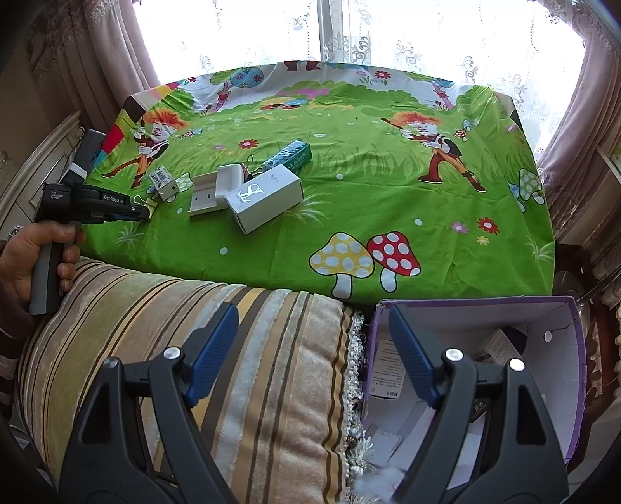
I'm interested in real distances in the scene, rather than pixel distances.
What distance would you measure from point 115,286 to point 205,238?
12.7 cm

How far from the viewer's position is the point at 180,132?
18.58 inches

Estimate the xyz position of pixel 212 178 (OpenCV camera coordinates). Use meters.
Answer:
(-0.146, -0.089, 0.314)

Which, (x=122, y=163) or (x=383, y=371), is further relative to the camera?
(x=122, y=163)

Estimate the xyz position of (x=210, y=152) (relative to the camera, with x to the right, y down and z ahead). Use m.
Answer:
(-0.191, -0.163, 0.390)

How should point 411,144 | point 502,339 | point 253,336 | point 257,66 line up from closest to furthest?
point 253,336 → point 502,339 → point 411,144 → point 257,66

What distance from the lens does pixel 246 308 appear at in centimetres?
17.2

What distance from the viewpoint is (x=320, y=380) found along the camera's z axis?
0.138 metres

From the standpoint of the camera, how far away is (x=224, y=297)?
180mm

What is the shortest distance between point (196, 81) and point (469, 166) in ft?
2.514

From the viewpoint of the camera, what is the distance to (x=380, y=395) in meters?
0.214

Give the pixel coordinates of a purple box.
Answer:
(578, 349)

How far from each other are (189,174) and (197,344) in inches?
14.02

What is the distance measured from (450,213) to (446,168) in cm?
10.3

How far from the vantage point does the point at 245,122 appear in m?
0.452

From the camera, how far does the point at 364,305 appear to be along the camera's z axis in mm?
224

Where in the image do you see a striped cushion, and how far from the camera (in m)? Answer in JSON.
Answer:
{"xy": [233, 368], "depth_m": 0.125}

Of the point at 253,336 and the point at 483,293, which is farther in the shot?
the point at 483,293

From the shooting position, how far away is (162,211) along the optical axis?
30.8 centimetres
